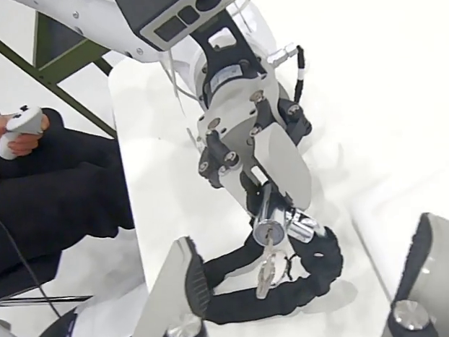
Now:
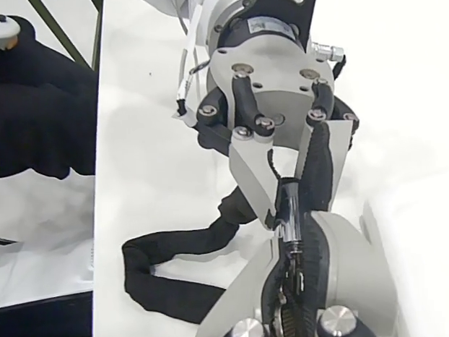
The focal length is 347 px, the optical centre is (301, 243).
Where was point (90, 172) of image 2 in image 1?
[132, 226]
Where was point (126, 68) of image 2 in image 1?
[139, 137]
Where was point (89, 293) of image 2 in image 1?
hidden
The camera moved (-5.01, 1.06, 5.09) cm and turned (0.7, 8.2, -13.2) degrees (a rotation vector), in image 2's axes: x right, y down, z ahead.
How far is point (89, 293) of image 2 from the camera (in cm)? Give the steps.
Match in image 1: hidden, so can't triangulate
Depth ≈ 57.8 cm
